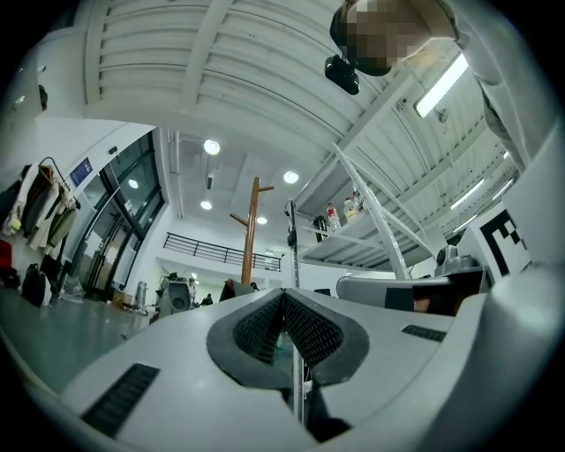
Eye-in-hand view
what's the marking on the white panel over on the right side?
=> it has a blocky black and white pattern, like a printed square marker.
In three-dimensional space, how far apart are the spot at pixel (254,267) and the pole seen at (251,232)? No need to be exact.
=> As the crow flies, the spot at pixel (254,267) to the pole seen at (251,232) is 19 feet.
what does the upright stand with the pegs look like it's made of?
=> brown wood
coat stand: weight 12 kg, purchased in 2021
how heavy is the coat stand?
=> the coat stand weighs 12 kg.
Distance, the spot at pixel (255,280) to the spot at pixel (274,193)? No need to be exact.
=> The spot at pixel (255,280) and the spot at pixel (274,193) are 13 feet apart.
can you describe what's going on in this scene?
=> this is a wide fisheye view from a gripper inside a bright white room with a high ribbed ceiling and several lights. a wooden coat stand and a metal shelf with bottles stand ahead, and clothes hang on the left near some dark-framed glass doors. a person with a blurred face leans in at the top right.
